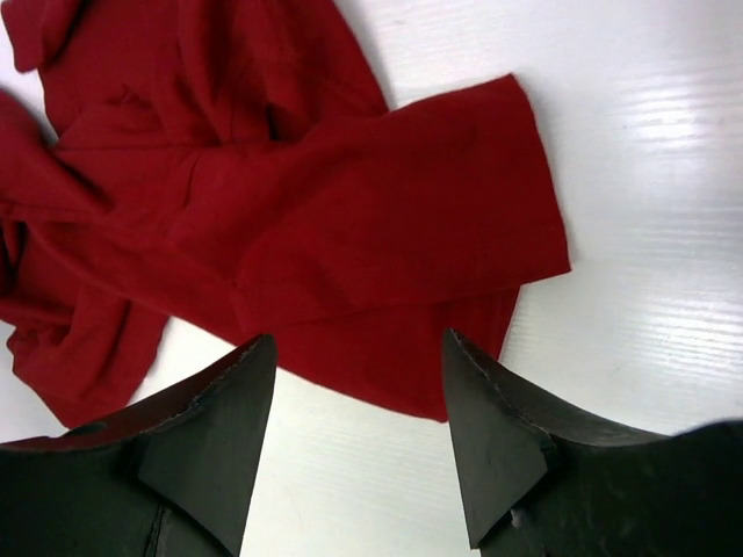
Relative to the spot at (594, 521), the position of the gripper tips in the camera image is higher.
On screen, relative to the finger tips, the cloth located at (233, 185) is higher.
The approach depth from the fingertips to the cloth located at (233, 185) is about 10 centimetres.
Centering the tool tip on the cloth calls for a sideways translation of 6 centimetres to the left.
